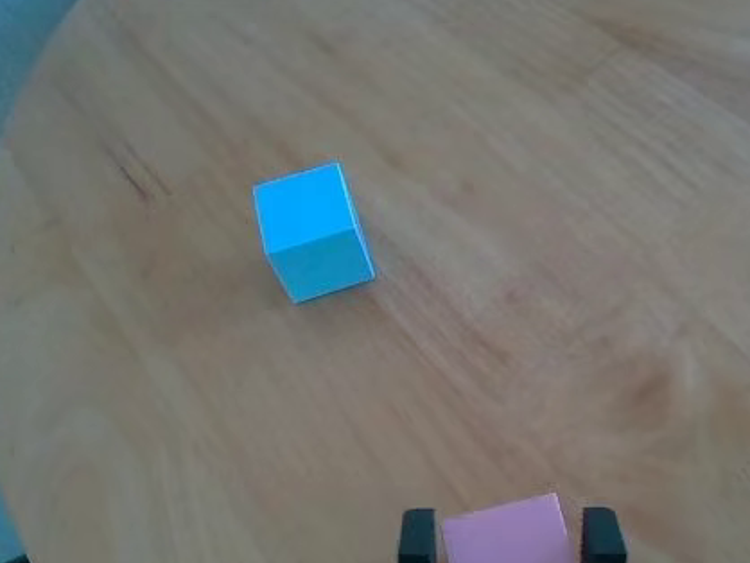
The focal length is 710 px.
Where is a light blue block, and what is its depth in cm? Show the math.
Pixel: (316, 250)
Edges: (292, 175), (329, 291)
Apparent size = √((329 − 292)² + (291 − 175)²) = 122 px
Real size ≈ 4.1 cm
Distance from the camera = focal length × real size ÷ apparent size = 710 × 4.1 ÷ 122 = 23.9 cm
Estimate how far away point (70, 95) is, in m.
0.32
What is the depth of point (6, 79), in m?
0.47
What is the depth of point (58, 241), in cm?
27.6
